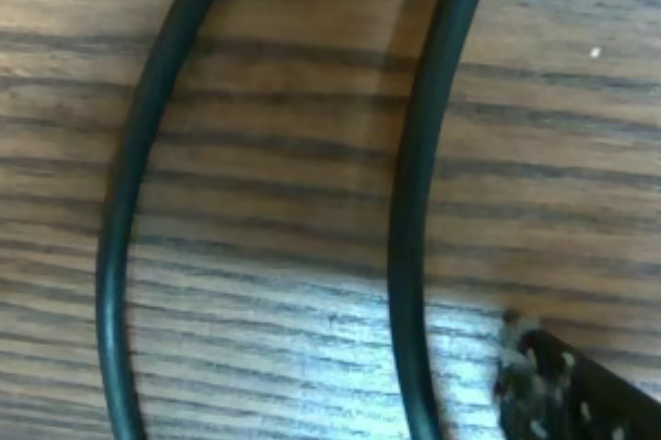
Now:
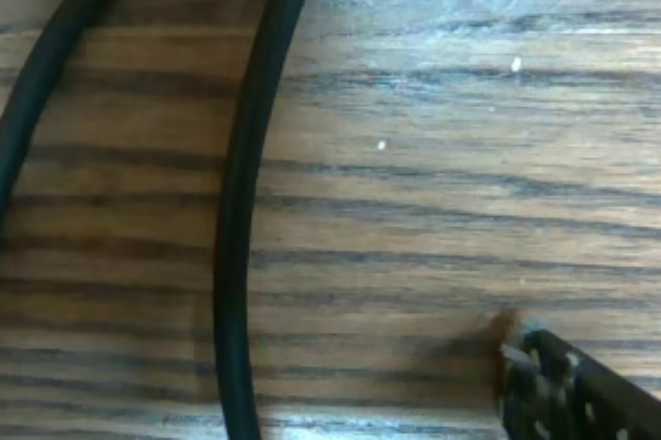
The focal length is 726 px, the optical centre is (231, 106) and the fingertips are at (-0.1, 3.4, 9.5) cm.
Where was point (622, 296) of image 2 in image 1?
out of view
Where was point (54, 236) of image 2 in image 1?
[230, 133]
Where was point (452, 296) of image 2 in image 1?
[656, 220]
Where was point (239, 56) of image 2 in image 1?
out of view
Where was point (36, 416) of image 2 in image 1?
[205, 304]
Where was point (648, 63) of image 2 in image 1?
out of view
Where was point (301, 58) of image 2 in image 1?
out of view
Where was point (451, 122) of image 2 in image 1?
out of view
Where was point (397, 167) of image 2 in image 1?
[611, 78]
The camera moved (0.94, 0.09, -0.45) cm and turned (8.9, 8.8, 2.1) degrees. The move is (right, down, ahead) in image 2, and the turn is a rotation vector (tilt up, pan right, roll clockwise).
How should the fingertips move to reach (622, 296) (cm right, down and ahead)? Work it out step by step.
In image 1: out of view, so can't triangulate
Depth ~ 9.5 cm
Right of the camera = (x - centre x) * depth / focal length = (622 - 231) * 9.5 / 726 = 5.1 cm
Down from the camera = (y - centre y) * depth / focal length = (296 - 106) * 9.5 / 726 = 2.5 cm
From the fingertips = (right, down, depth) - fingertips = (5.1, 2.5, 9.5) - (-0.1, 3.4, 9.5) = (5.2, -0.9, 0.0) cm
Between the fingers? no
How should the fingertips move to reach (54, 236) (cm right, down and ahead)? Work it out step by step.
In image 1: (230, 133)
Lens distortion: small
Without the rotation = (230, 133) rotated by (-8.9, -8.8, -2.1) degrees = (119, 251)
Shift in x = 119 - 54 = 65 px
Pixels from centre = 119 - 231 = -112 px
Depth = (focal length * move right - pixels from centre * move ahead) / shift = (726 * 0.94 - (-112) * (-0.45)) / 65 = (682.44 - 50.4) / 65 = 632.04 / 65 = 9.7 cm
Right of the camera = (x - centre x) * depth / focal length = (54 - 231) * 9.7 / 726 = -2.4 cm
Down from the camera = (y - centre y) * depth / focal length = (236 - 106) * 9.7 / 726 = 1.7 cm
From the fingertips = (right, down, depth) - fingertips = (-2.4, 1.7, 9.7) - (-0.1, 3.4, 9.5) = (-2.3, -1.7, 0.2) cm
Between the fingers? maybe
